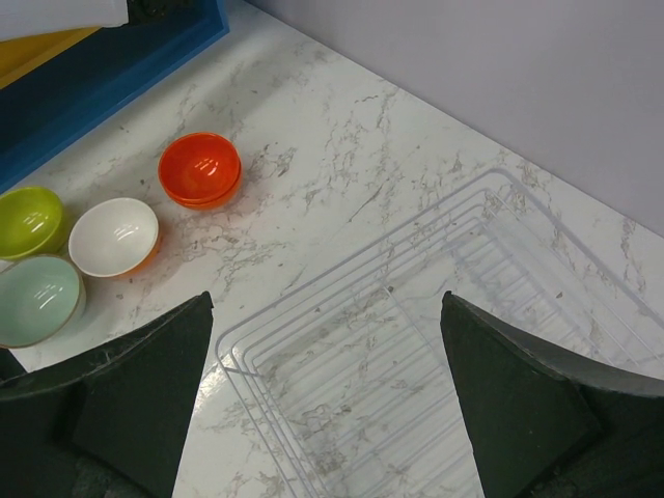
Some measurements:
<question>Can you tell me whether the surface at (617, 299) or the surface at (327, 123) is closer to the camera?</question>
<answer>The surface at (617, 299)</answer>
<question>Range to the surface at (525, 209)? In centimetres, please. Roughly is fine. Write numbers in words.</question>
<answer>Sixty centimetres</answer>
<question>What's the depth to the surface at (582, 28)? In centimetres, please. Roughly is fine. Write numbers in words.</question>
<answer>Forty-six centimetres</answer>
<question>Is the surface at (465, 212) less than 50 centimetres from the camera? Yes or no?</question>
<answer>No</answer>
<question>Looking at this photo, what's the depth of the surface at (283, 170)? In centimetres, please. Roughly is fine. Write numbers in words.</question>
<answer>Sixty-four centimetres</answer>
<question>How far apart, point to point, are the surface at (327, 123) and the surface at (525, 209)? In centimetres, please. Roughly is fine. Write numbers in words.</question>
<answer>Thirty-four centimetres</answer>
<question>How far is the surface at (599, 263) from me, looking through this camera? In centimetres, please. Roughly is fine. Write numbers in words.</question>
<answer>Fifty-six centimetres</answer>
